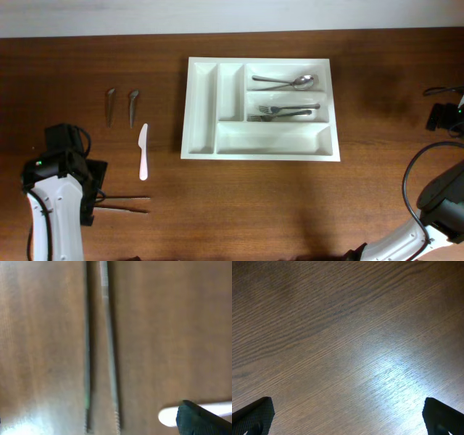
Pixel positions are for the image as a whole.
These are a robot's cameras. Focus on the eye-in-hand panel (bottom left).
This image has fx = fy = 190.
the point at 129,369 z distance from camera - 227 mm
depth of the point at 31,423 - 230 mm
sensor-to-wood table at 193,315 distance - 220 mm
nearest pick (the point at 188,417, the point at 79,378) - the point at 188,417
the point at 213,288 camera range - 216 mm
